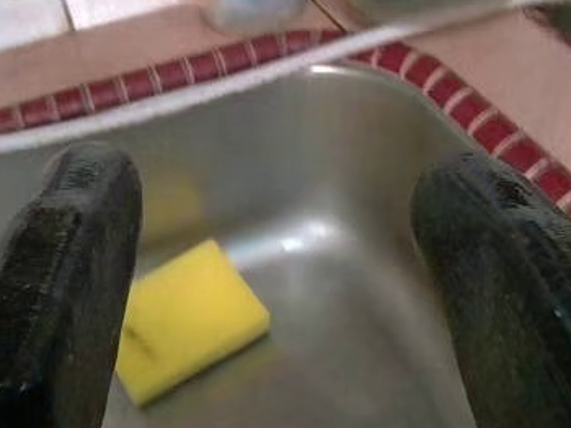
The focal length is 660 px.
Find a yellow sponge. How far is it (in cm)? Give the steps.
Pixel: (188, 316)
Endpoints: (151, 272), (207, 368)
Size in the image = sqrt((207 - 151)^2 + (368 - 272)^2) = 111 px
True size ≈ 6.8 cm
Distance from the camera = focal length * true size / size in the image = 660 * 6.8 / 111 = 40.4 cm
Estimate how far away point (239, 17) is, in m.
0.380
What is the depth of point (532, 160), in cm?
28.7
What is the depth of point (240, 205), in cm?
41.8
